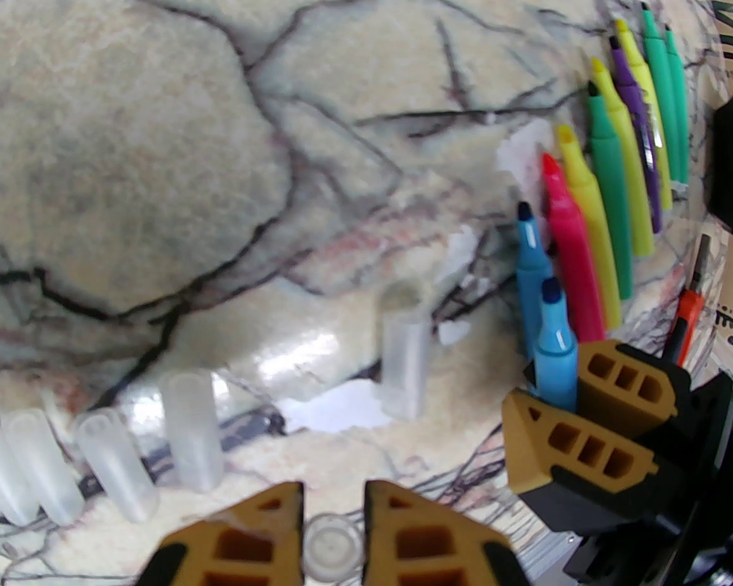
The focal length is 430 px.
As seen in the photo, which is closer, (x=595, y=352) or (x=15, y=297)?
(x=15, y=297)

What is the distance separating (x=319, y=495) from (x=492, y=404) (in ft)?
0.28

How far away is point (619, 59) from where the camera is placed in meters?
0.15

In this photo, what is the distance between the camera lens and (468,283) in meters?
0.15

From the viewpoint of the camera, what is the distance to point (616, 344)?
0.14 m

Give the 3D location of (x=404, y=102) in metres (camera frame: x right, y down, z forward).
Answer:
(0.012, -0.056, 0.115)

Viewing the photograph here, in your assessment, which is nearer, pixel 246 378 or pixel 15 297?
pixel 15 297

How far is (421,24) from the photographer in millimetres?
110

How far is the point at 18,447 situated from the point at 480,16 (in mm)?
203

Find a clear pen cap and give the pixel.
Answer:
[332,550]

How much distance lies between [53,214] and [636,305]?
30.9cm

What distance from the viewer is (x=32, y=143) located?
0.07 metres

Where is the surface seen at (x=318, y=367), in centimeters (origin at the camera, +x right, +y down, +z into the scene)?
(-1.5, 2.3, 12.9)

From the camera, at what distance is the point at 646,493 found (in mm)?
97

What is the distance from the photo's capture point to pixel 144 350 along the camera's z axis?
101 mm

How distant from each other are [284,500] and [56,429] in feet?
0.24

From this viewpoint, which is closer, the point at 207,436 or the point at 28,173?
the point at 28,173

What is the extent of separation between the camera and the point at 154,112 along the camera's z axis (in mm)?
84
